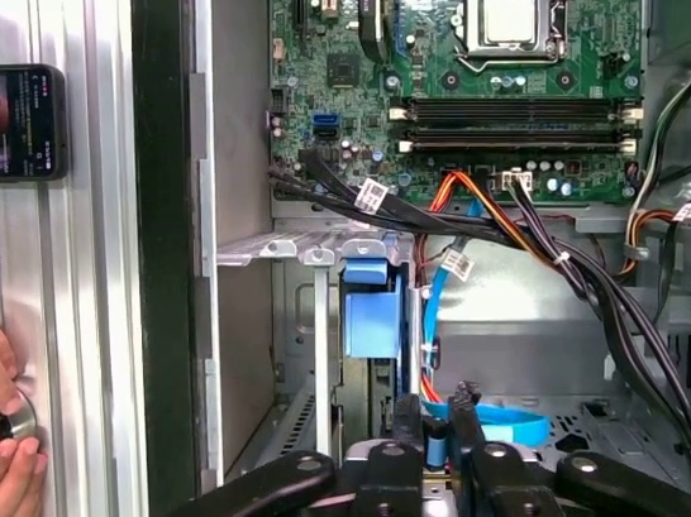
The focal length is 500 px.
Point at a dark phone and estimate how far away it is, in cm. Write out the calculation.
Position in the image: (32, 123)
Edge pixels: (34, 63), (34, 181)
Size in the image = 181 − 63 = 118 px
True size ≈ 8.1 cm
Depth = focal length × true size / size in the image = 500 × 8.1 / 118 = 34.3 cm
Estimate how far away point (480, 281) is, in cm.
35.6
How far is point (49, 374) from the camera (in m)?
0.369
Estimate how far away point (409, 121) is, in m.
0.326
